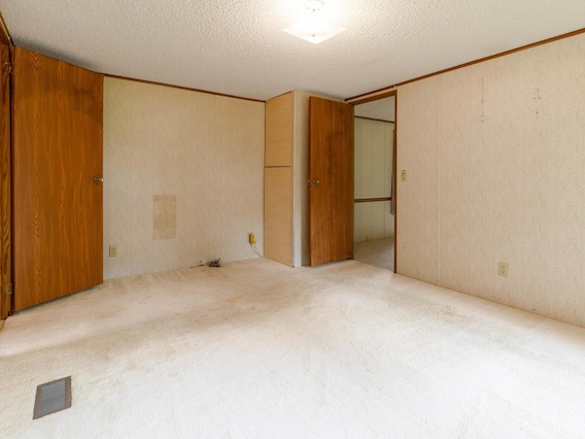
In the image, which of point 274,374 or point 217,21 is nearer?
point 274,374

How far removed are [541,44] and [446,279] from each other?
6.91 feet

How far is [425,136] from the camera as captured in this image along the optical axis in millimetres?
3536

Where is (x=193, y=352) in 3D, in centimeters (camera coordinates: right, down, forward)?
(-61, 81, 209)

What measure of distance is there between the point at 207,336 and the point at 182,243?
201 centimetres

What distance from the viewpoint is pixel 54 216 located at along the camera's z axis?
2863mm

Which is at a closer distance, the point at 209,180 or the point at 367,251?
the point at 209,180

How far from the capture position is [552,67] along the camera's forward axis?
2.59 metres

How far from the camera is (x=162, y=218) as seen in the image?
396 cm

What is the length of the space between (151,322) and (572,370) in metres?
2.68

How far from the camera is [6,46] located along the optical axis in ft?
8.28

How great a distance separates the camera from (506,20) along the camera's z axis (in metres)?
2.29

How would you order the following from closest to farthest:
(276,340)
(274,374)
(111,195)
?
(274,374)
(276,340)
(111,195)

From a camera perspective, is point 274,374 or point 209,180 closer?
point 274,374

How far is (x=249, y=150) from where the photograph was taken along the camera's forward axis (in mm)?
4573

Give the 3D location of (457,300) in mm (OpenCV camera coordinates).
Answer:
(1465, 717, 3062)

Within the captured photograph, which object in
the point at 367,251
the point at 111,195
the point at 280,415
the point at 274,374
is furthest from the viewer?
the point at 367,251

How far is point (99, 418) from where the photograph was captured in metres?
1.51

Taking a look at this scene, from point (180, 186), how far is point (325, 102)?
6.60 feet

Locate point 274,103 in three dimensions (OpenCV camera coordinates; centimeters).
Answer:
(-24, -151, 447)

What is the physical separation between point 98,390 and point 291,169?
3035 mm

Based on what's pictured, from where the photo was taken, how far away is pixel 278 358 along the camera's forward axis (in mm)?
2038

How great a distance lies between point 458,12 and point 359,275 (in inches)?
101
